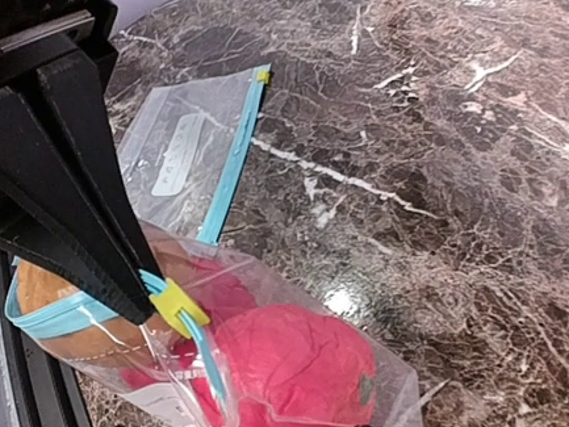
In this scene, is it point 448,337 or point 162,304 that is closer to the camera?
point 162,304

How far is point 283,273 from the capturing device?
266 millimetres

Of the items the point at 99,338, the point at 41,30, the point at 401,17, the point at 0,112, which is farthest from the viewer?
the point at 401,17

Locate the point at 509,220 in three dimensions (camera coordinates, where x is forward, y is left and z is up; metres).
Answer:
(0.239, -0.130, -0.003)

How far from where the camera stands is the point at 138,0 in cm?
60.1

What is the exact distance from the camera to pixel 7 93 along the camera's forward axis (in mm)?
100

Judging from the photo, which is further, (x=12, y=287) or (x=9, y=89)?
(x=12, y=287)

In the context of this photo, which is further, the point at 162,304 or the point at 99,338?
the point at 99,338

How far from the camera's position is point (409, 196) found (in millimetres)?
271

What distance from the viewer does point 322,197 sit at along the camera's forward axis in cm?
29.1

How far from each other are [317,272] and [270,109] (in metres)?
0.159

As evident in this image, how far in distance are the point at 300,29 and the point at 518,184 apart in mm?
272

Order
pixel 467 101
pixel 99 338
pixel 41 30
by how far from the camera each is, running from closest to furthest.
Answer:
pixel 41 30, pixel 99 338, pixel 467 101

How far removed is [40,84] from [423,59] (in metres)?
0.308

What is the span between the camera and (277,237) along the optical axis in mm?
283

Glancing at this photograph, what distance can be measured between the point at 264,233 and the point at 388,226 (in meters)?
0.078

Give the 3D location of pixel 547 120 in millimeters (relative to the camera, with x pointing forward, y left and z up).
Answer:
(270, -181, 64)

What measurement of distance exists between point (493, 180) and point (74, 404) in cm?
29.9

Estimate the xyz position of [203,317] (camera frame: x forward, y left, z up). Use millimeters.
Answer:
(117, 22, -28)

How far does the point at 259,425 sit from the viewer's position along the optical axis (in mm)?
134

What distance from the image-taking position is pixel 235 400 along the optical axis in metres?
0.129

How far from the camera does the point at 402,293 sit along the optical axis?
0.235 m

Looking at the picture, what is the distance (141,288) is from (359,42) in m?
0.332
